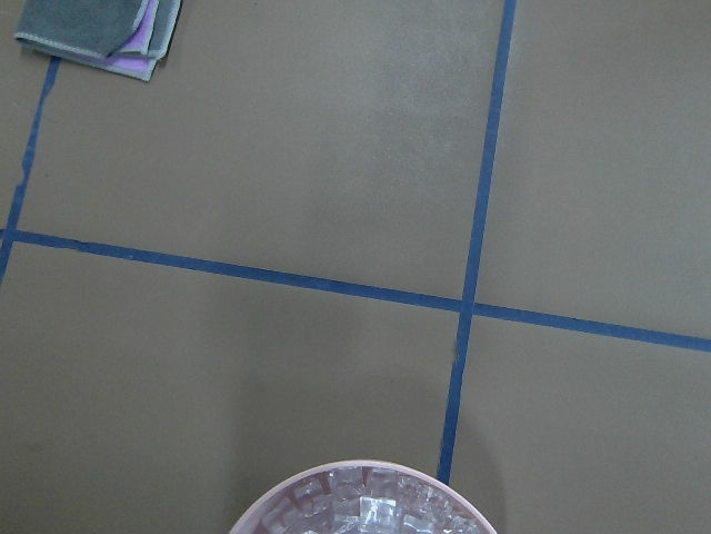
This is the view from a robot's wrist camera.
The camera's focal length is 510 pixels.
1. At what distance from the camera does the spot at (542,131) appear?
The spot at (542,131) sits about 44.1 cm away.
2. Along the viewing direction, how far away is the spot at (307,152)?
I'd say 44.8 cm.
3. Camera-to-spot at (510,501) range?
It's about 40.2 cm away.
4. Length of the straight line joining the spot at (589,313) and the spot at (510,501)?
Just about 16.2 cm.
5. What's the camera depth reading for the spot at (589,313)?
Close to 41.9 cm.
6. How far apart are the spot at (307,152) and the spot at (180,249) in real space, point to point?
Close to 13.8 cm.
7. Estimate the distance that separates the spot at (542,131) and the spot at (438,381).
Around 22.9 cm, point to point.
